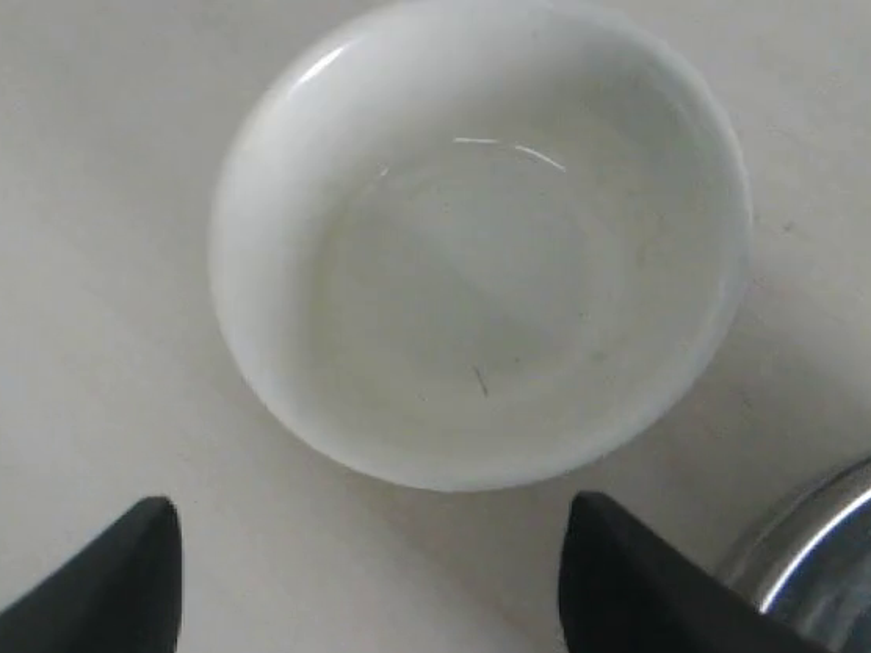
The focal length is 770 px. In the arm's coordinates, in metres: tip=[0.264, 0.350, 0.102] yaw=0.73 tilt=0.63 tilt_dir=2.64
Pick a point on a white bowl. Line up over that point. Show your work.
White bowl: pixel (481, 235)
Where the gripper would land: (451, 543)
Error right in the picture ≈ 0.009 m
Error up in the picture ≈ 0.091 m
Picture right, in the arm's axes = (cos(yaw), sin(yaw)) = (cos(0.73), sin(0.73)) = (0.745, 0.667)
Picture up, in the arm's axes = (-sin(yaw), cos(yaw)) = (-0.667, 0.745)
Move = error right × picture right + error up × picture up = 0.009 × (0.745, 0.667) + 0.091 × (-0.667, 0.745) = (-0.054, 0.074) m
Goal = tip + move = (0.264, 0.350) + (-0.054, 0.074) = (0.210, 0.424) m
Distance to move = √((-0.054)² + 0.074²) = 0.092 m
Lined up to begin with (within 0.02 m)? 0.092 ≥ 0.02, so no
